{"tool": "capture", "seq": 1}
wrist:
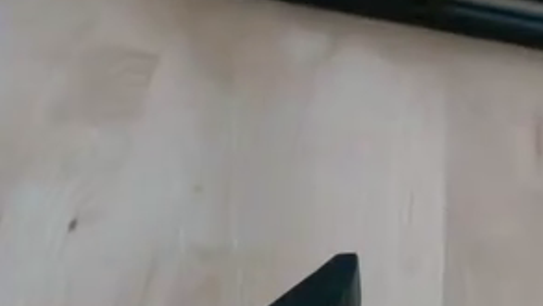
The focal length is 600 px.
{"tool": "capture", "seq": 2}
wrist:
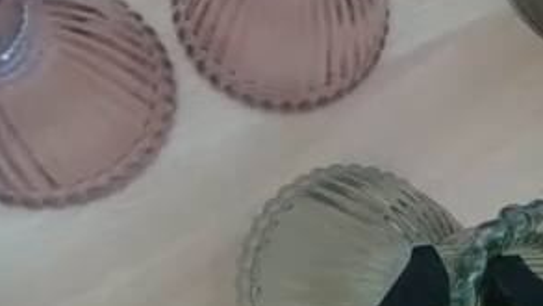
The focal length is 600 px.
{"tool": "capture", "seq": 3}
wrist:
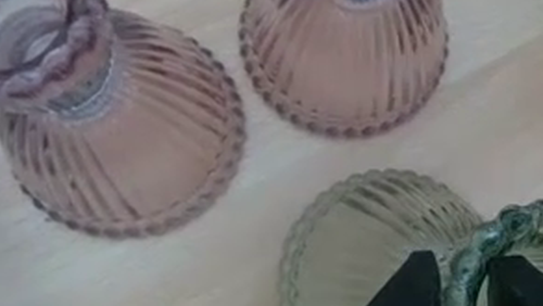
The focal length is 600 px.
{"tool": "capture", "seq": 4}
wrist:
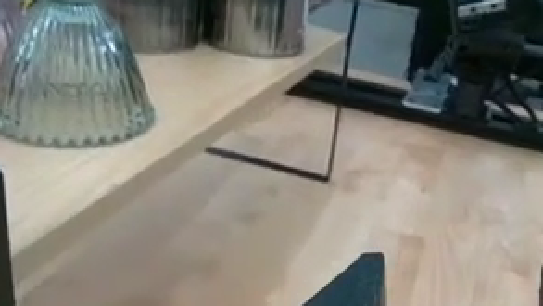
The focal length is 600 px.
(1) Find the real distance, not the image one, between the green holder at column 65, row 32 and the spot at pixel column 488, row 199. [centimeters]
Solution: 44.0
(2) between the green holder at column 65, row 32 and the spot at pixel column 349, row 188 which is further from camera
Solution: spot at pixel column 349, row 188
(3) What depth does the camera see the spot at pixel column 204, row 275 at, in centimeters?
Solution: 44.5
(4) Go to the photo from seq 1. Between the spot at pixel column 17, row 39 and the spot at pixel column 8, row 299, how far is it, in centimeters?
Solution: 17.2
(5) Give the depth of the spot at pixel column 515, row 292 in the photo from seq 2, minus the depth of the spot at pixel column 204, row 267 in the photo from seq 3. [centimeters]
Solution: -11.0
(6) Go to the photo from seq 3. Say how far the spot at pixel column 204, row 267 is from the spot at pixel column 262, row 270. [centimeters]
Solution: 1.7
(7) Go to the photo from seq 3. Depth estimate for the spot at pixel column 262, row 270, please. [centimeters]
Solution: 19.0
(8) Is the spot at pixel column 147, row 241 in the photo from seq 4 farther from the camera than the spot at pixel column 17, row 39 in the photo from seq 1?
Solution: Yes
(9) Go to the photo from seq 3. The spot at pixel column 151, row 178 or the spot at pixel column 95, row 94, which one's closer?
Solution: spot at pixel column 95, row 94
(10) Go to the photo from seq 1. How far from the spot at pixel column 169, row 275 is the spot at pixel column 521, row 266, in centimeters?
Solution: 19.6
